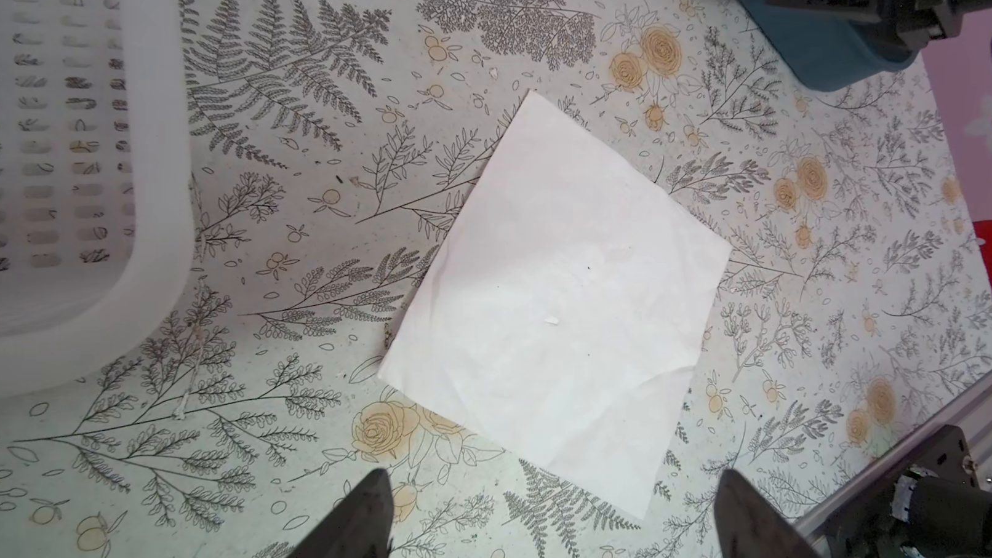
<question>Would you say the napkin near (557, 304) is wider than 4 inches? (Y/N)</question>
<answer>Y</answer>
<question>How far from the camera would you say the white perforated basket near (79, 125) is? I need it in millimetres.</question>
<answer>191 millimetres</answer>
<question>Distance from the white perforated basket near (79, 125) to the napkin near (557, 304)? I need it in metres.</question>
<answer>0.251 metres</answer>
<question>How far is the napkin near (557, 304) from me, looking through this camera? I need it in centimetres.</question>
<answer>27.1 centimetres</answer>
